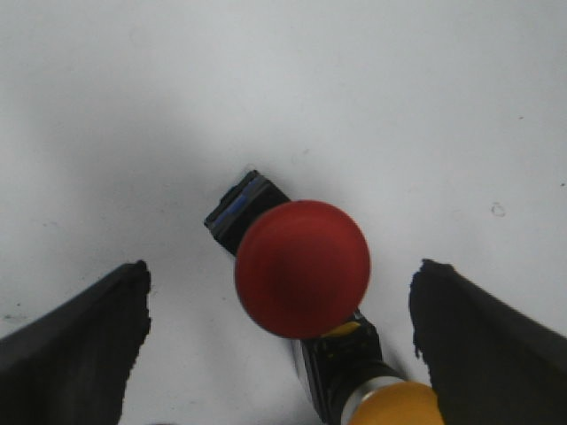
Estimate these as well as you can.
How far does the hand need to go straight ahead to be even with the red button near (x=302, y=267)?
Looks like 8 mm.
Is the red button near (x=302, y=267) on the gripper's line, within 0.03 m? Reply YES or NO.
YES.
